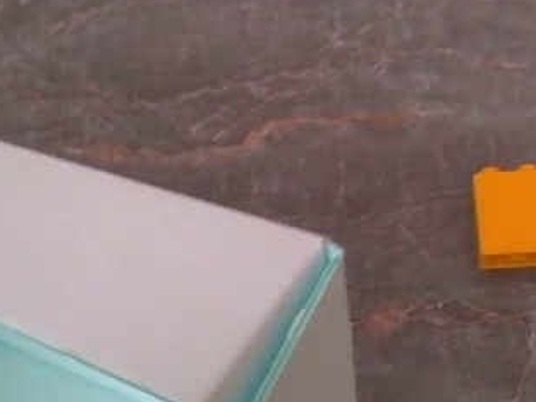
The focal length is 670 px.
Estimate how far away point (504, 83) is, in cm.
31.8
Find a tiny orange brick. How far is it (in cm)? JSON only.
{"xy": [516, 217], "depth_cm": 27.7}
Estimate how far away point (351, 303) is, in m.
0.290
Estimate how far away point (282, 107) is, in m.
0.330
